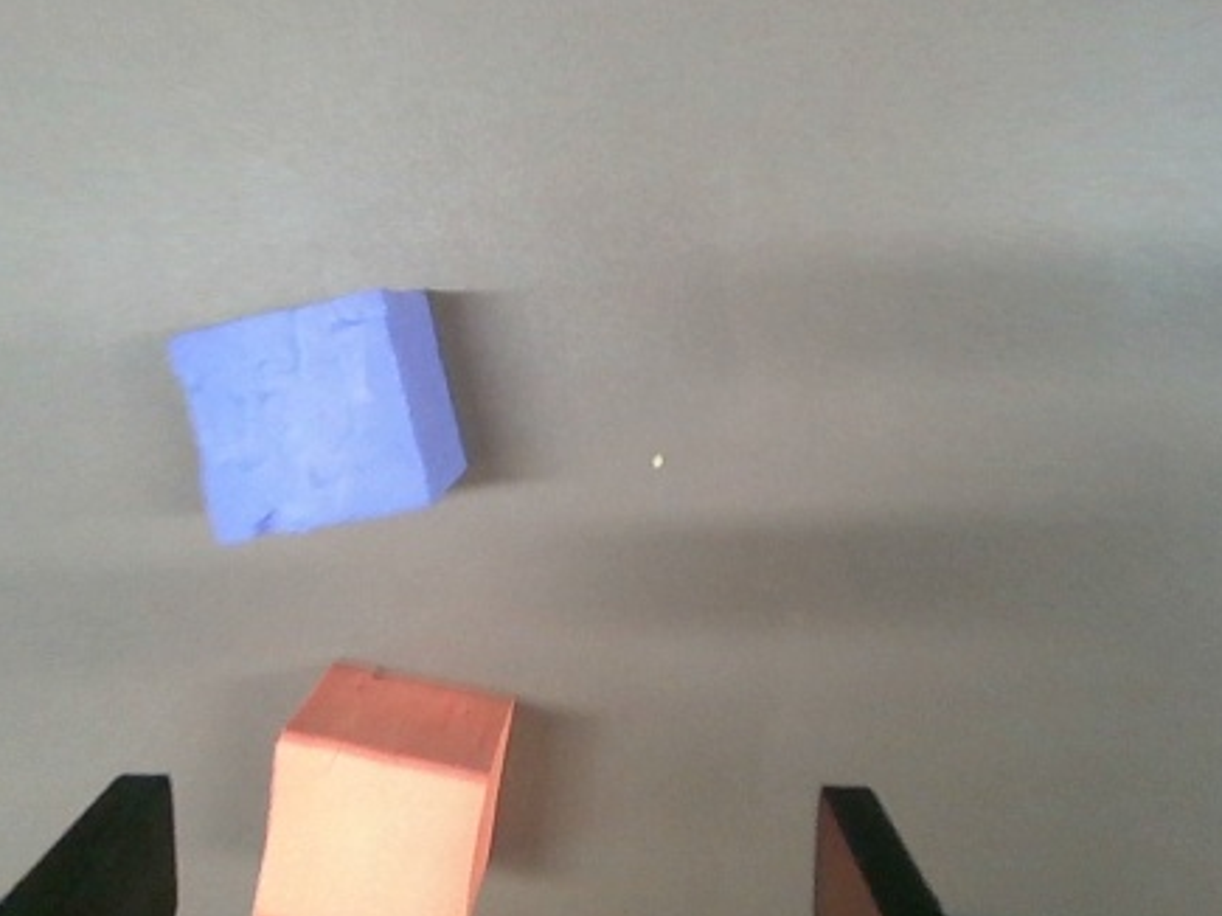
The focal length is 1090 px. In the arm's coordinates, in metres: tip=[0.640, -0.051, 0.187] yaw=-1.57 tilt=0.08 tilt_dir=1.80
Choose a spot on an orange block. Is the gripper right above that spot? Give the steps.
Orange block: at (383, 785)
Going straight down, the gripper lands at: (577, 565)
Offset right in the image ≈ -0.052 m
Offset up in the image ≈ -0.050 m
Image right, in the arm's axes = (cos(yaw), sin(yaw)) = (cos(-1.57), sin(-1.57)) = (0.001, -1.000)
Image up, in the arm's axes = (-sin(yaw), cos(yaw)) = (1.000, 0.001)
Move = offset right × image right + offset up × image up = -0.052 × (0.001, -1.000) + (-0.050) × (1.000, 0.001) = (-0.050, 0.052) m
Goal = tip + move = (0.640, -0.051) + (-0.050, 0.052) = (0.590, 0.001) m
Length of the move = √((-0.050)² + 0.052²) = 0.072 m
Lined up (within 0.02 m)? 0.072 ≥ 0.02, so no
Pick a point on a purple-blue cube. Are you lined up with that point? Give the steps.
Purple-blue cube: at (321, 408)
Going straight down, the gripper lands at: (577, 565)
Offset right in the image ≈ -0.062 m
Offset up in the image ≈ 0.057 m
Image right, in the arm's axes = (cos(yaw), sin(yaw)) = (cos(-1.57), sin(-1.57)) = (0.001, -1.000)
Image up, in the arm's axes = (-sin(yaw), cos(yaw)) = (1.000, 0.001)
Move = offset right × image right + offset up × image up = -0.062 × (0.001, -1.000) + 0.057 × (1.000, 0.001) = (0.057, 0.062) m
Goal = tip + move = (0.640, -0.051) + (0.057, 0.062) = (0.697, 0.011) m
Length of the move = √(0.057² + 0.062²) = 0.084 m
Lined up (within 0.02 m)? 0.084 ≥ 0.02, so no
